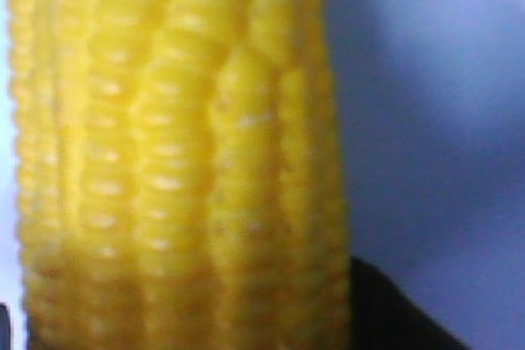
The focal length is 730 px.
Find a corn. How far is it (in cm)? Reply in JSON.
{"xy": [184, 240], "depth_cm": 8.8}
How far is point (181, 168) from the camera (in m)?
0.087
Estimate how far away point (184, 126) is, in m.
0.087
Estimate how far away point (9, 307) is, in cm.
15.4
